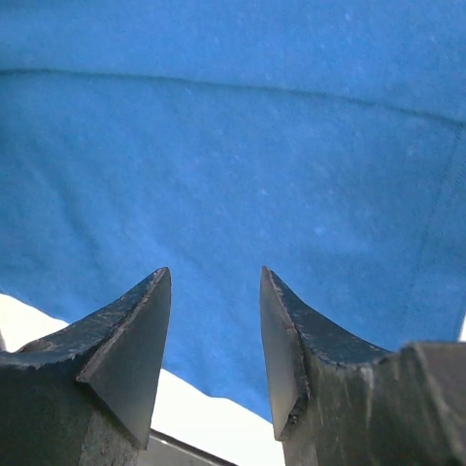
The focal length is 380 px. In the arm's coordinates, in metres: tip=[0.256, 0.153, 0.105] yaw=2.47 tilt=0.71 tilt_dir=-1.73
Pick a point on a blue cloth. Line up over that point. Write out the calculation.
Blue cloth: at (337, 145)
Going straight down, the gripper lands at: (279, 224)
Error right in the picture ~ 0.030 m
Error up in the picture ~ 0.048 m
Picture right, in the arm's axes = (cos(yaw), sin(yaw)) = (cos(2.47), sin(2.47)) = (-0.783, 0.622)
Picture up, in the arm's axes = (-sin(yaw), cos(yaw)) = (-0.622, -0.783)
Move = error right * picture right + error up * picture up = 0.030 * (-0.783, 0.622) + 0.048 * (-0.622, -0.783) = (-0.053, -0.019) m
Goal = tip + move = (0.256, 0.153) + (-0.053, -0.019) = (0.203, 0.134) m
Length of the move = sqrt((-0.053)**2 + (-0.019)**2) = 0.056 m
Lined up before the move (within 0.02 m)? 0.056 >= 0.02, so no
